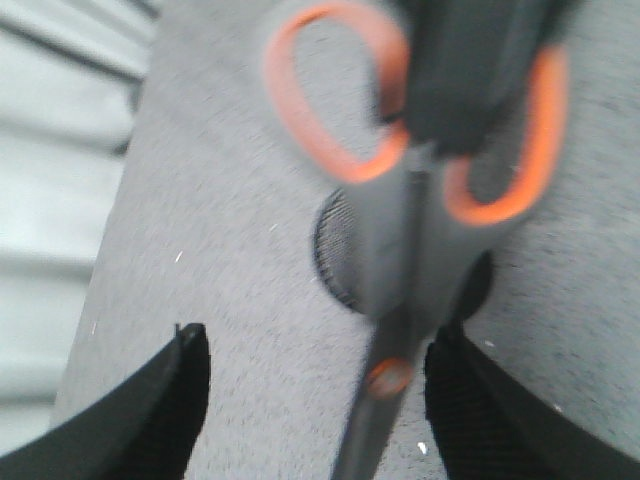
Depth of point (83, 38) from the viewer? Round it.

0.54 metres.

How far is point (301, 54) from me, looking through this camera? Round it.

0.47 metres.

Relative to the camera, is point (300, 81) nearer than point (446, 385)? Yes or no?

No.

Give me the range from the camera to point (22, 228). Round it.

0.47 metres.

